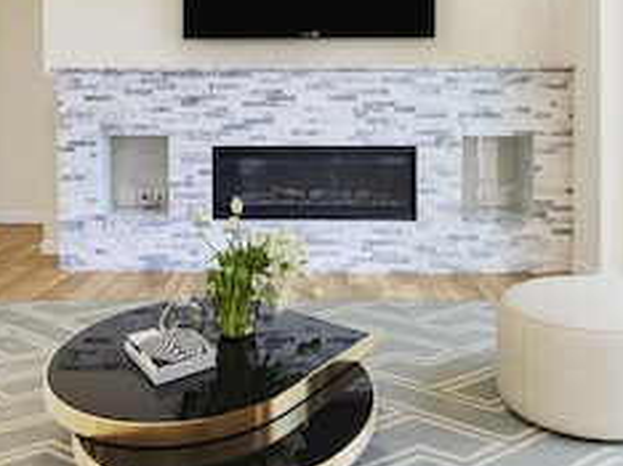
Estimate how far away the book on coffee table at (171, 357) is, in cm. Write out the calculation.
Opposite edges: (124, 350), (217, 350)
True size ≈ 27.1 cm
Apparent size = 217 - 124 = 93 px
Focal length ≈ 760 px
Depth = focal length * true size / apparent size = 760 * 27.1 / 93 = 221.5 cm
